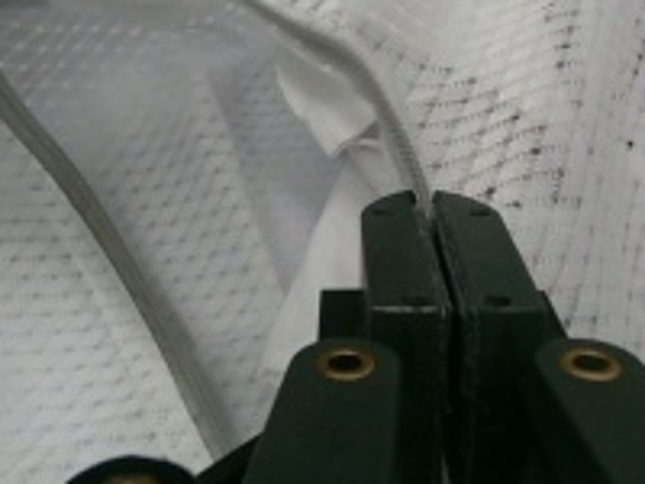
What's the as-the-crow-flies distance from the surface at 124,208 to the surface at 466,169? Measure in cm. 10.6
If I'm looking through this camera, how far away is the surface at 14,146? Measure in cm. 22.5
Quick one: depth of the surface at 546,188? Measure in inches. 6.8
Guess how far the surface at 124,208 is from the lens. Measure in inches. 8.5
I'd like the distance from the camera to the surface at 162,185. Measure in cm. 21.9
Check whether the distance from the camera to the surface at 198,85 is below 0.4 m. Yes
